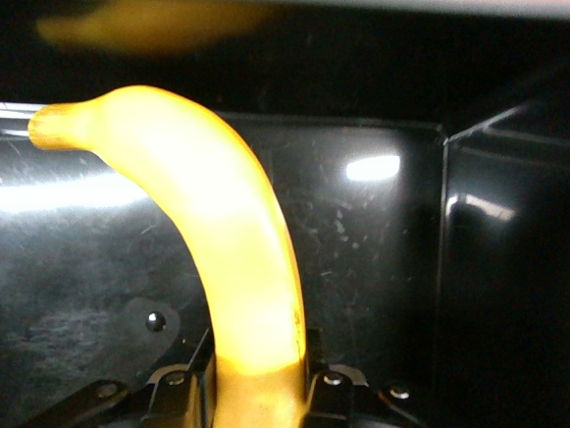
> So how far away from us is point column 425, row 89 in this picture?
15.8 cm
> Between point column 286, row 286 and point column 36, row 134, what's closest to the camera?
point column 286, row 286
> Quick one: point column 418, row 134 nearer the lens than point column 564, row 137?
nope
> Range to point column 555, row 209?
13.0 cm
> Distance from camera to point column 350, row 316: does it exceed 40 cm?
nope
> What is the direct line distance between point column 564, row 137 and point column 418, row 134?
7.8 cm
